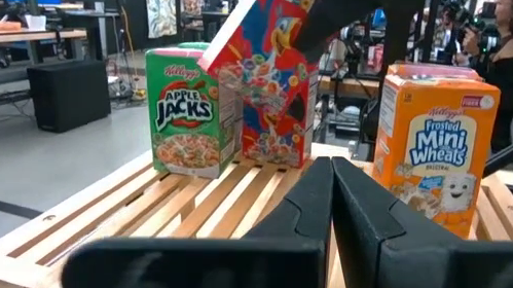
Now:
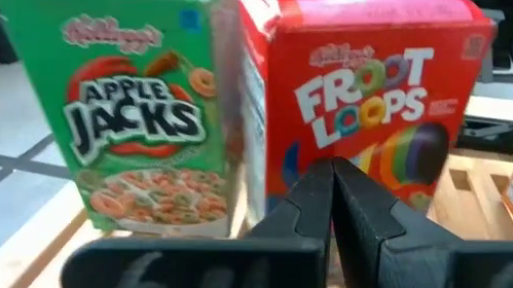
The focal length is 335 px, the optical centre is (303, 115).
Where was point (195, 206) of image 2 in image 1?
[204, 156]
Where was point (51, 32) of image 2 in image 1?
[160, 70]
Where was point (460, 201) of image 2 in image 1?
hidden
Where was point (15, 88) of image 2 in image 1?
[62, 154]
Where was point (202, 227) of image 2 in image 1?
[205, 170]
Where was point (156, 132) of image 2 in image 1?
[192, 114]
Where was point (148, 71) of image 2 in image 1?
[193, 87]
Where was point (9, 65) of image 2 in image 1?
[63, 133]
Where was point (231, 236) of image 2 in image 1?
[220, 178]
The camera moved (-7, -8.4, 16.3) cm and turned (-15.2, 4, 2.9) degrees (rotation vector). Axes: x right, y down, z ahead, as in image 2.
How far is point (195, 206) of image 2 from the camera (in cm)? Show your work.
Match in image 1: (204, 156)
Lens distortion: small
Without the rotation = (204, 156) rotated by (15.2, -4, -2.9) degrees = (178, 72)
Shift in y = 72 - 206 = -134 px
Pixels from centre = 72 - 115 = -43 px
Depth = (focal length · move down - pixels from centre · move ahead) / shift = (335 · (-8.4) - (-43) · 16.3) / (-134) = (-2814 - (-700.9)) / (-134) = -2113.1 / (-134) = 15.8 cm
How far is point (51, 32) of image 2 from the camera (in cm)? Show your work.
Match in image 1: (160, 70)
Lens distortion: small
Without the rotation = (160, 70) rotated by (15.2, -4, -2.9) degrees = (115, -21)
Shift in x = 115 - 51 = 64 px
Pixels from centre = 115 - 303 = -188 px
Depth = (focal length · move right - pixels from centre · move ahead) / shift = (335 · (-7) - (-188) · 16.3) / 64 = (-2345 - (-3064.4)) / 64 = 719.4 / 64 = 11.2 cm
